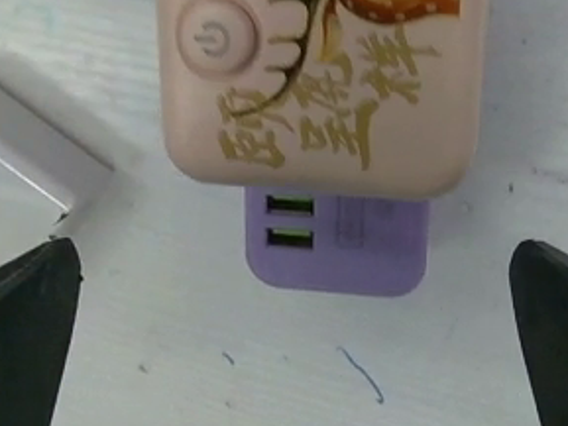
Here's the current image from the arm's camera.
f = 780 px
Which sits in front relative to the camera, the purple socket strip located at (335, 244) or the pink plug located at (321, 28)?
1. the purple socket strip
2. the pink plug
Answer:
2.
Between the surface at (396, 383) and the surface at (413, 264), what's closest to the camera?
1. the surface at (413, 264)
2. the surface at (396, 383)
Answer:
1.
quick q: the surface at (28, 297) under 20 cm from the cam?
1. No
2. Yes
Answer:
2.
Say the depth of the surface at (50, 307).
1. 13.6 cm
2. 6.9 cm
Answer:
1.
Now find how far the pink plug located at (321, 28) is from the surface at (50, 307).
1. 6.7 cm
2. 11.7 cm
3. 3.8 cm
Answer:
1.
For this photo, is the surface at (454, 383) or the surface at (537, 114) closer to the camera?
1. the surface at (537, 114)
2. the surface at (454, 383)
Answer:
1.
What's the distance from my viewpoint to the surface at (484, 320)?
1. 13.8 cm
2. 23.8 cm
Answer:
2.
